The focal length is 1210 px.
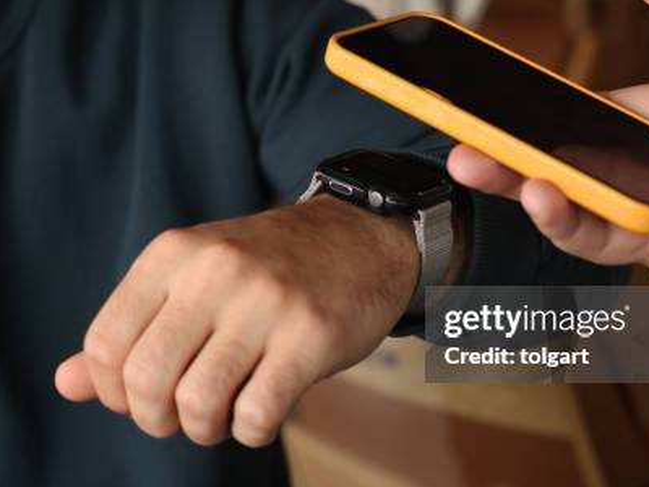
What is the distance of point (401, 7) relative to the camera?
10.0 feet

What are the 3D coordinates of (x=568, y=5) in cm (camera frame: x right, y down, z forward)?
(70, -68, 345)

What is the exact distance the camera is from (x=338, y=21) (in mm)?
1034

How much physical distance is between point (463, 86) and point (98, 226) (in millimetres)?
436

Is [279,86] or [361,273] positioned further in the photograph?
[279,86]

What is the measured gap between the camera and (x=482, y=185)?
631 millimetres

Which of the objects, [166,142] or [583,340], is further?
[166,142]

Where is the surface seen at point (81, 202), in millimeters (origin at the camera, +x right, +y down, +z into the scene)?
(-201, -34, 1002)

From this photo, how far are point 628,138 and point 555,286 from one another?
20cm

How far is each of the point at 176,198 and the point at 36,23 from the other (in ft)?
0.60

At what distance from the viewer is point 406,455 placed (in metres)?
1.23

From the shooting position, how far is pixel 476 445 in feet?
3.94

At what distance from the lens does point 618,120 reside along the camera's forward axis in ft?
2.25

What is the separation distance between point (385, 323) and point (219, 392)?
13 cm

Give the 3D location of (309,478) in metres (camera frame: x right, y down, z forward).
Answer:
(-0.02, 0.26, 1.34)

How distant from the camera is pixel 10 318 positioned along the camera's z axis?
0.98 m

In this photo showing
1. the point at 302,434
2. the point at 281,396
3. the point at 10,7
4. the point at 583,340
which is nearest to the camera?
the point at 281,396

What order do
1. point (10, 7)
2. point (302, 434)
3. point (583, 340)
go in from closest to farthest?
point (583, 340), point (10, 7), point (302, 434)

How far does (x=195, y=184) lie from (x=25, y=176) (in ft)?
0.46

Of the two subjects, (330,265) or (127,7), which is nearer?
(330,265)

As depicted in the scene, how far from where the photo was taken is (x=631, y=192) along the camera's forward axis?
24.1 inches

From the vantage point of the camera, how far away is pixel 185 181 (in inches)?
40.3

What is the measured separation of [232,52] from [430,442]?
45 cm
